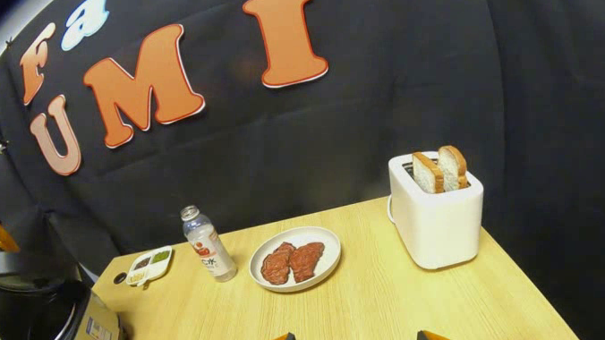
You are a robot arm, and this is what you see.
Tell me: the surface at (311,287) or the surface at (510,159), which is nearer the camera? the surface at (311,287)
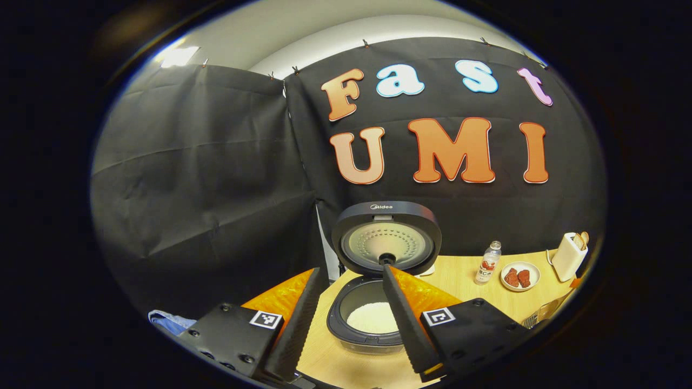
Tell me: the pale wooden table seen at (459,275) or the dark round rice cooker seen at (373,319), which is nearer the camera? the dark round rice cooker
